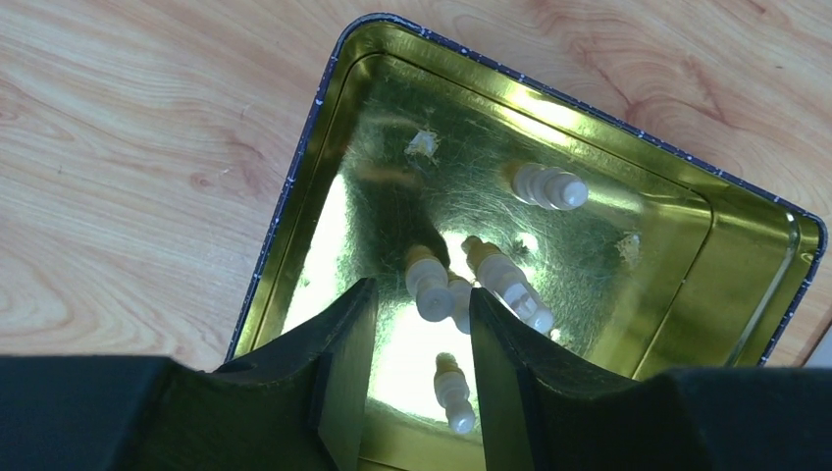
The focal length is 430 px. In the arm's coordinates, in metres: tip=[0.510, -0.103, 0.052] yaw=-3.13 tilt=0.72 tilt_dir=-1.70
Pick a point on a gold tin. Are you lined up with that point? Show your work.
Gold tin: at (668, 270)
Spot straight below the gripper: (421, 291)
Error right in the picture ≈ 0.116 m
Error up in the picture ≈ 0.000 m
Picture right, in the arm's axes = (cos(yaw), sin(yaw)) = (cos(-3.13), sin(-3.13)) = (-1.000, -0.012)
Picture up, in the arm's axes = (-sin(yaw), cos(yaw)) = (0.012, -1.000)
Move = error right × picture right + error up × picture up = 0.116 × (-1.000, -0.012) + 0.000 × (0.012, -1.000) = (-0.116, -0.001) m
Target = tip + move = (0.510, -0.103) + (-0.116, -0.001) = (0.394, -0.104) m
Length of the move = √((-0.116)² + (-0.001)²) = 0.116 m
Lined up (within 0.02 m)? 0.116 ≥ 0.02, so no
